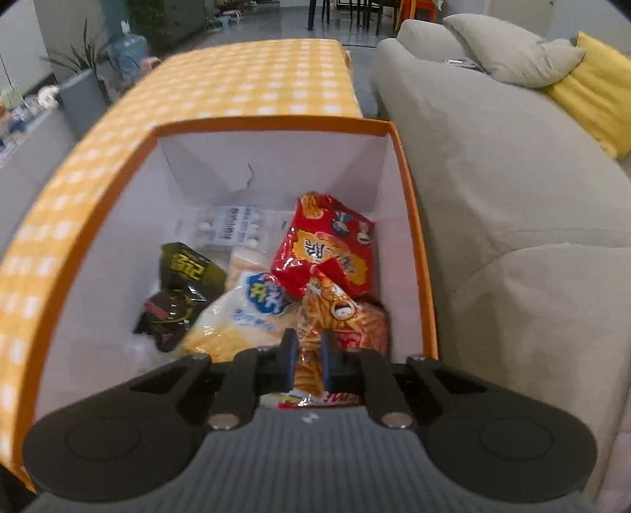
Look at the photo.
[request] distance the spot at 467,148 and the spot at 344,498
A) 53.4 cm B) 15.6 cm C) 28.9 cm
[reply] A) 53.4 cm
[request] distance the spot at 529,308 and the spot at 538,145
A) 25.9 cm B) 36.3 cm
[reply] B) 36.3 cm
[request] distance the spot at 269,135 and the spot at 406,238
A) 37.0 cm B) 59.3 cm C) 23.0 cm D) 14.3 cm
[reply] D) 14.3 cm
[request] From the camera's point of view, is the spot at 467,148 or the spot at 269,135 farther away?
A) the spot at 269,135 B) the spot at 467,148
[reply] B) the spot at 467,148
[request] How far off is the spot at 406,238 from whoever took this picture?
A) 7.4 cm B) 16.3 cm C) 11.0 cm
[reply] B) 16.3 cm
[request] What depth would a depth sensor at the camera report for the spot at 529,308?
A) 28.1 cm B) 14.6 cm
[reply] A) 28.1 cm
